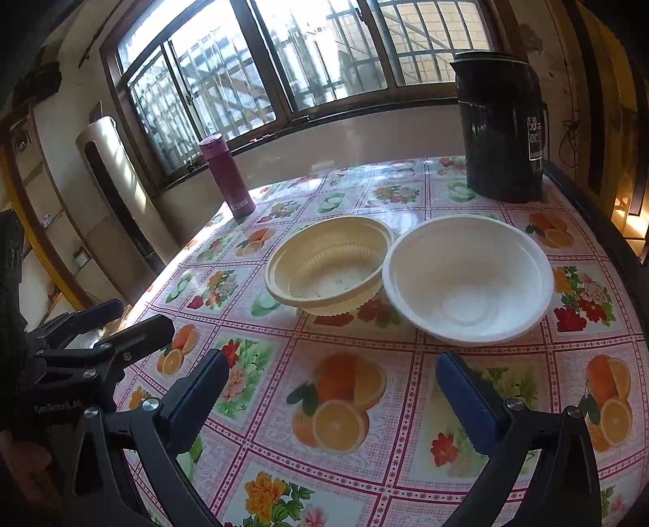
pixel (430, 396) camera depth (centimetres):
16.7
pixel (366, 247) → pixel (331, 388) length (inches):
6.8
